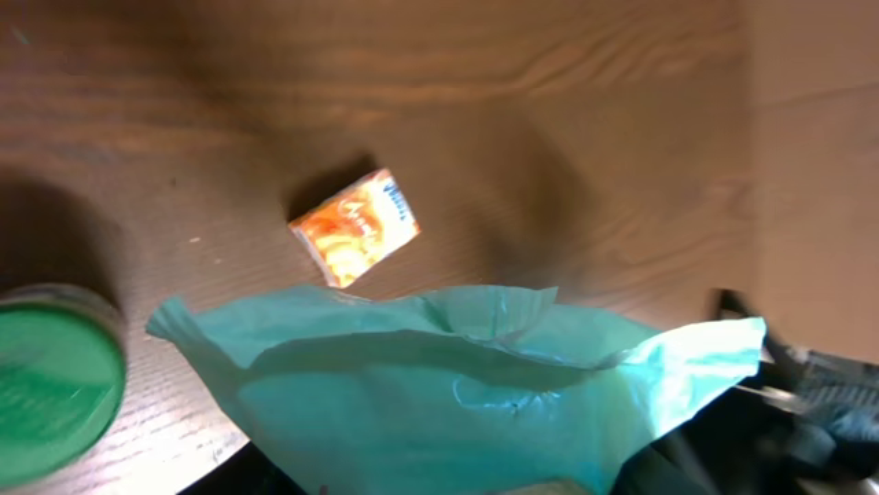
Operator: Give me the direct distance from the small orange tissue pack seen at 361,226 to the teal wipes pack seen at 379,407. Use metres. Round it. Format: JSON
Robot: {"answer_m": 0.25}
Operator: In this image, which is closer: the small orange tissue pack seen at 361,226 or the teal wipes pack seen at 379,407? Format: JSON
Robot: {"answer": "teal wipes pack"}
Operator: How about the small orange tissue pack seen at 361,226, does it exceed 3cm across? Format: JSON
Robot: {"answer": true}
